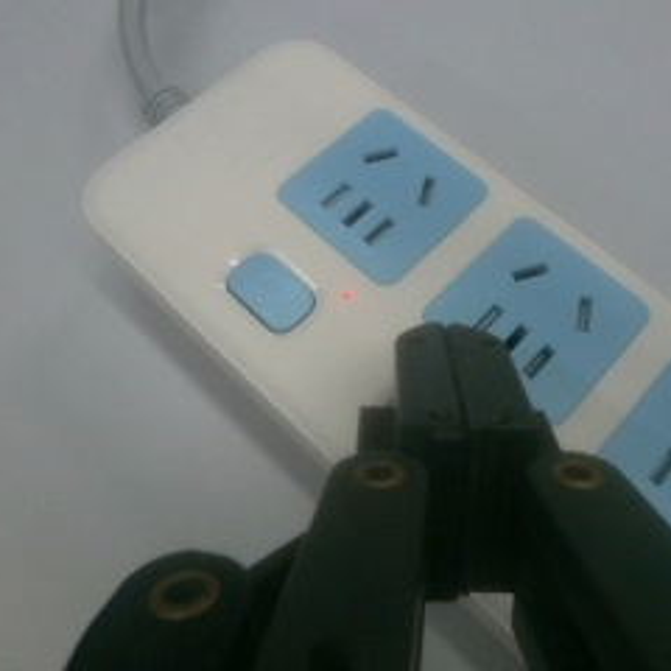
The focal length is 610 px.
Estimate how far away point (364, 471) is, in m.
0.071
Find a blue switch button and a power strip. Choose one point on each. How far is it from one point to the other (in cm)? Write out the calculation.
Blue switch button: at (267, 286), depth ≈ 12.3 cm
Power strip: at (311, 225), depth ≈ 12.8 cm
Gap across the image ≈ 1.6 cm
Depth gap = 12.8 - 12.3 = 0.5 cm
Distance = sqrt(gap across the image^2 + depth gap^2) = sqrt(1.6^2 + 0.5^2) = 1.7 cm
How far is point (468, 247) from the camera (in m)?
0.127
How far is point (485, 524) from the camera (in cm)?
7.6
